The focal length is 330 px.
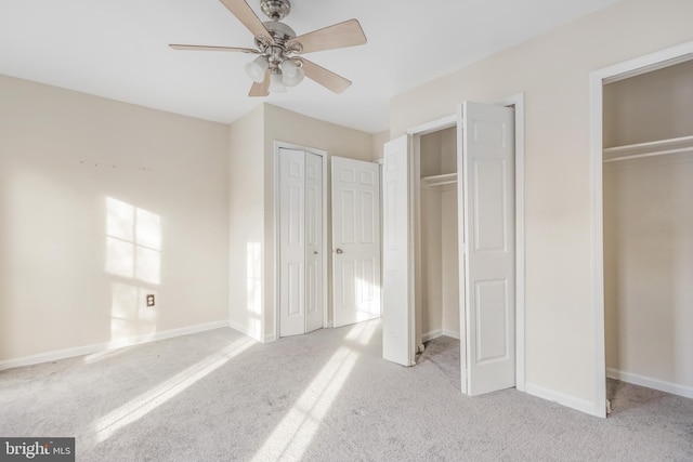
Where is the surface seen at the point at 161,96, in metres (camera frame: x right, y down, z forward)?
(-1.96, -1.43, 3.50)

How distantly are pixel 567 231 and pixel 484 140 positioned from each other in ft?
2.83

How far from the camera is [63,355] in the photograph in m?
3.21

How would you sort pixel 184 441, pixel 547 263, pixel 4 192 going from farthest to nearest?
pixel 4 192 → pixel 547 263 → pixel 184 441

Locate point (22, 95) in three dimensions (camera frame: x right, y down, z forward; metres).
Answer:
(-3.01, -1.26, 3.05)

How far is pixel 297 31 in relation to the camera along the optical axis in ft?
7.93

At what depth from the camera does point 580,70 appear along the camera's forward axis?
222cm

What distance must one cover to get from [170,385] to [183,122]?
2991mm

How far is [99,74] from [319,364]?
3.34m

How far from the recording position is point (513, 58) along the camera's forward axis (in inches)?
101

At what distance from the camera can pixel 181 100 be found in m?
3.58

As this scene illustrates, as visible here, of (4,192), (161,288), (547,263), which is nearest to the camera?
(547,263)

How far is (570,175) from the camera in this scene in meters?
2.26

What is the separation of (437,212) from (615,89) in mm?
1888

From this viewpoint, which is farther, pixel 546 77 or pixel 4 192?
pixel 4 192

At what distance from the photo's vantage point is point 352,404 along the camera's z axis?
2324mm

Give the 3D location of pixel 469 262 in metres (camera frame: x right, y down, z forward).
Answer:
(0.91, 0.23, 2.44)

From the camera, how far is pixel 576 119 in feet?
7.31

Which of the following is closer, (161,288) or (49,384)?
(49,384)

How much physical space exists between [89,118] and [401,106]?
3226 mm

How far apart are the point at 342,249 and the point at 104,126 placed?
2973 millimetres

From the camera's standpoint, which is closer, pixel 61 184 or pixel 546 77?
pixel 546 77

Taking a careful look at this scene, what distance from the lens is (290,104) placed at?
12.3 ft
